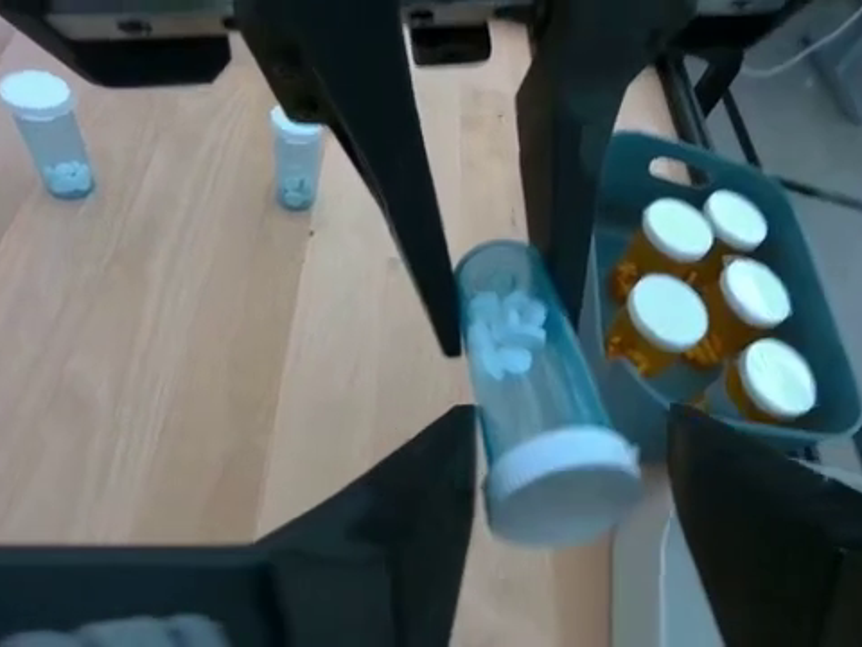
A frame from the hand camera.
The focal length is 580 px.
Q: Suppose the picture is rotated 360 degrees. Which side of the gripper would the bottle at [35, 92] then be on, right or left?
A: left
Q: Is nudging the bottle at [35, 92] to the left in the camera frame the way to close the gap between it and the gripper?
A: no
